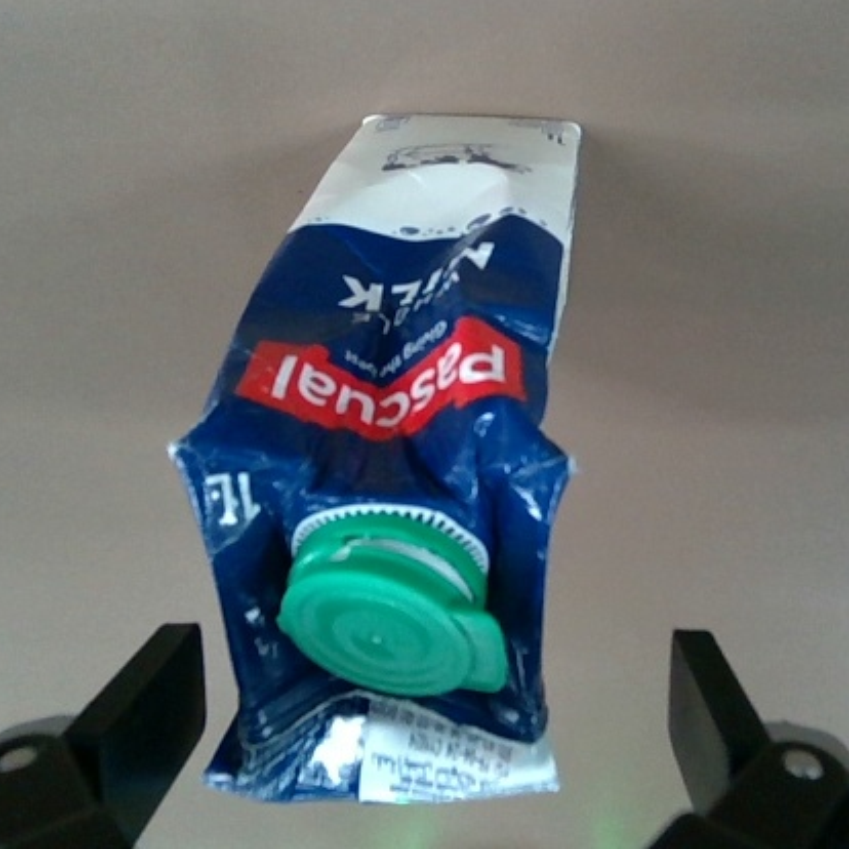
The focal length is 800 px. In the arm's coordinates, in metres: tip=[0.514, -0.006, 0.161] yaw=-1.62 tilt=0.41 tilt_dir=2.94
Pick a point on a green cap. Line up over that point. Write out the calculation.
Green cap: at (392, 612)
Where the gripper would land: (445, 648)
Gap right in the image ~ -0.002 m
Gap up in the image ~ 0.048 m
Image right, in the arm's axes = (cos(yaw), sin(yaw)) = (cos(-1.62), sin(-1.62)) = (-0.049, -0.999)
Image up, in the arm's axes = (-sin(yaw), cos(yaw)) = (0.999, -0.049)
Move = gap right * image right + gap up * image up = -0.002 * (-0.049, -0.999) + 0.048 * (0.999, -0.049) = (0.048, 0.000) m
New position = tip + move = (0.514, -0.006) + (0.048, 0.000) = (0.562, -0.006) m
Length of the move = sqrt(0.048**2 + 0.000**2) = 0.048 m
Lined up to begin with (within 0.02 m)? 0.048 >= 0.02, so no
